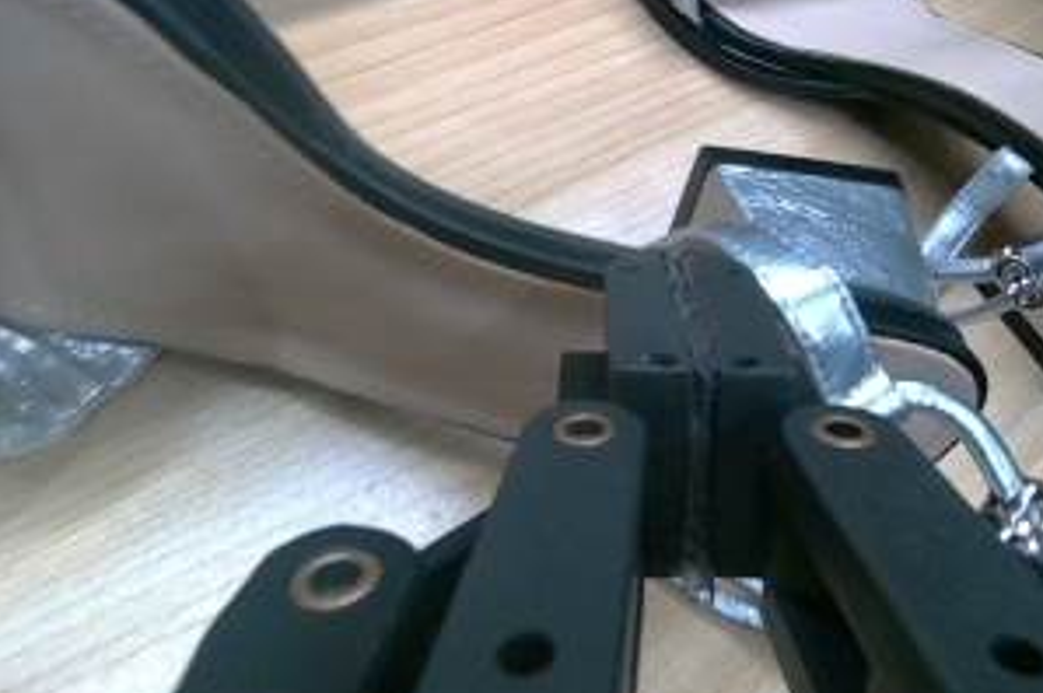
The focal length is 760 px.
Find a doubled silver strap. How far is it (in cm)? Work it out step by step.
Position in the image: (12, 386)
Edge pixels: (19, 330), (19, 453)
Size in pixels = 453 - 330 = 123 px
True size: about 2.3 cm
Distance = focal length * true size / size in pixels = 760 * 2.3 / 123 = 14.2 cm
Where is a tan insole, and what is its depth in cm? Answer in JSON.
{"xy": [817, 1], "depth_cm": 25.4}
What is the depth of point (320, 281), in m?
0.137
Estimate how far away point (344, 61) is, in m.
0.215
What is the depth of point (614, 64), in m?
0.239
